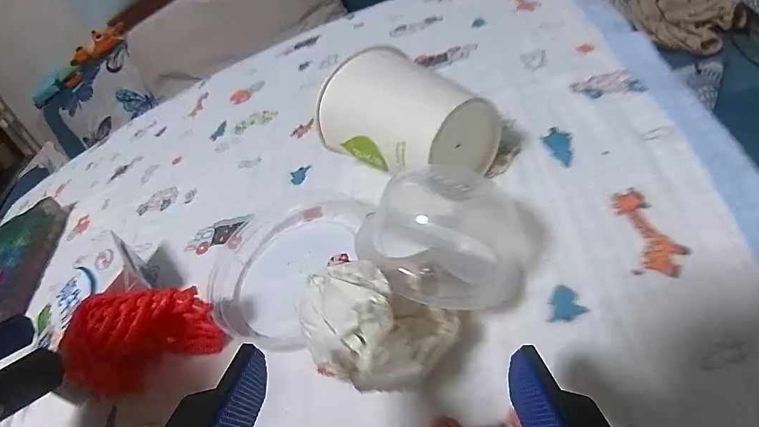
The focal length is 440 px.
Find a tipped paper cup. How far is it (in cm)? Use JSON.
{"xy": [405, 115], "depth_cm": 20.3}
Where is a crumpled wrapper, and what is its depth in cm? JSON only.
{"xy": [377, 332], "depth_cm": 13.5}
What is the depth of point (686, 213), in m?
0.169
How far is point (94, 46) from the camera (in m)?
1.183
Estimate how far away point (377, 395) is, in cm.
17.4
